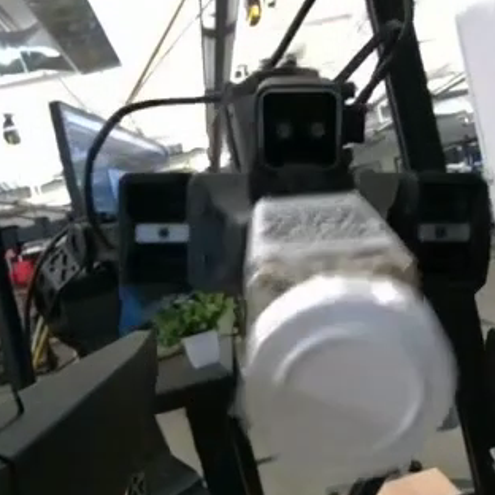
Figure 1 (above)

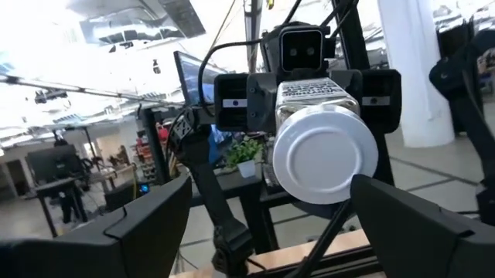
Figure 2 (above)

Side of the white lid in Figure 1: right.
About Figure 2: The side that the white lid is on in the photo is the right.
